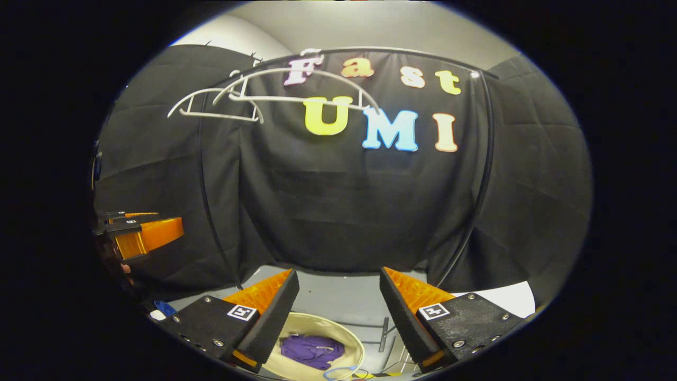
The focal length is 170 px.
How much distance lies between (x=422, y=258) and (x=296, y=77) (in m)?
1.749

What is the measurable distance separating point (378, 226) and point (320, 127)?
790mm

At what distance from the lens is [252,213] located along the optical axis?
3.662 feet

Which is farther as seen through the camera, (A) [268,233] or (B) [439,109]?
(A) [268,233]

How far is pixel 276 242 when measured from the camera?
1167 mm

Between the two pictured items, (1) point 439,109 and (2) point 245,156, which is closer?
(1) point 439,109

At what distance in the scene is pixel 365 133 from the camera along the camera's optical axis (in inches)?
37.06

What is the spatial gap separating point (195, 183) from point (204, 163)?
0.158 m

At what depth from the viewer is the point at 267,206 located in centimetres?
108.9

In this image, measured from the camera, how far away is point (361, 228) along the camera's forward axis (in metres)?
1.063

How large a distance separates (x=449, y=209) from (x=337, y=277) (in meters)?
0.944

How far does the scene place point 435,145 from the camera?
2.861 feet

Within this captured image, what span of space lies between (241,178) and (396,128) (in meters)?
1.090

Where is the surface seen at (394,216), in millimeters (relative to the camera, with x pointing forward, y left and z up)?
(1019, -350, -158)

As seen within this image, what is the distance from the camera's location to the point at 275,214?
111.1 centimetres

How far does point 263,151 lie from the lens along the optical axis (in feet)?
3.352

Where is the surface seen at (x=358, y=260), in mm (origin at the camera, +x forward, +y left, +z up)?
(1122, -139, -535)

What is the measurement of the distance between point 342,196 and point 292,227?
1.405ft

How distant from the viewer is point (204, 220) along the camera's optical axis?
750mm

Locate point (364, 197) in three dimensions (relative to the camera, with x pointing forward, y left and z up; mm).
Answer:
(1018, -154, -21)

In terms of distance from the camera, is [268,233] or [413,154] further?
[268,233]
